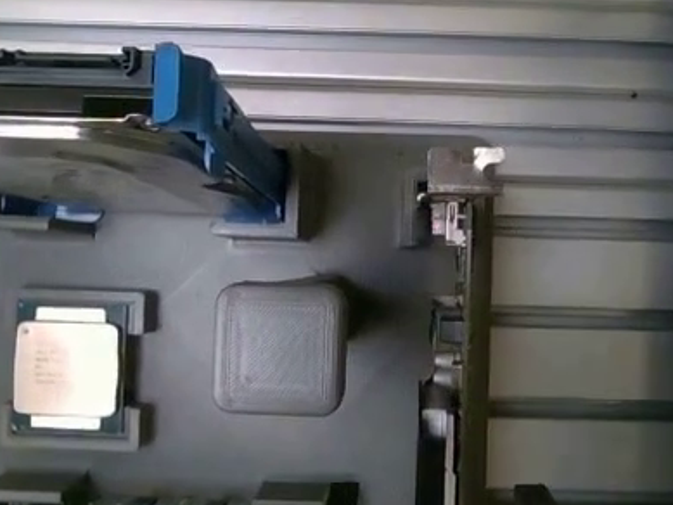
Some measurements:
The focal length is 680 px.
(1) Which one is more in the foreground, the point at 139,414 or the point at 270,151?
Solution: the point at 270,151
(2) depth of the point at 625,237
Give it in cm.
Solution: approximately 29.0 cm
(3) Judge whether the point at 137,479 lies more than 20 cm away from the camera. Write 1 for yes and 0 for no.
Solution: 1
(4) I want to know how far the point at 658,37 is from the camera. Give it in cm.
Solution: approximately 29.2 cm
